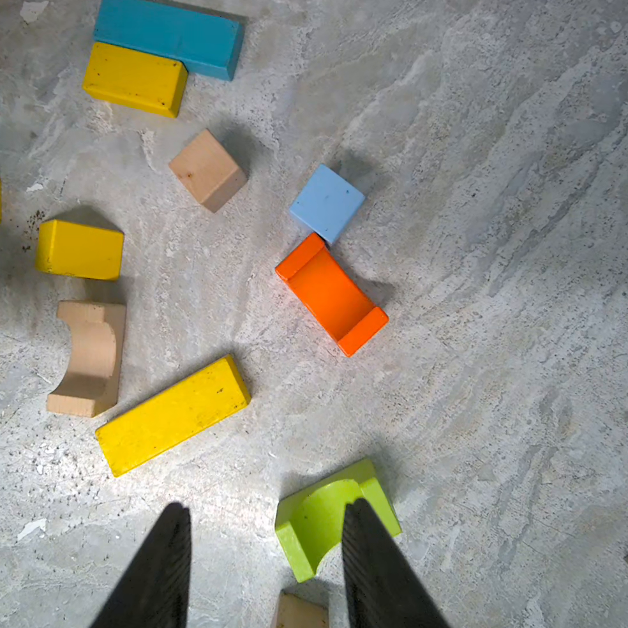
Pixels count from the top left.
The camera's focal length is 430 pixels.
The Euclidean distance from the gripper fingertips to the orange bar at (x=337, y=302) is 164 mm.
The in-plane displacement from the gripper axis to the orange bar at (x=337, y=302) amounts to 47 mm to the right and 34 mm down.
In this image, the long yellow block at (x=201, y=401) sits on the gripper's left.
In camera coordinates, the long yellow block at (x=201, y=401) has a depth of 251 mm.
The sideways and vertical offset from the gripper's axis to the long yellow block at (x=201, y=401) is 32 mm to the left and 83 mm down.
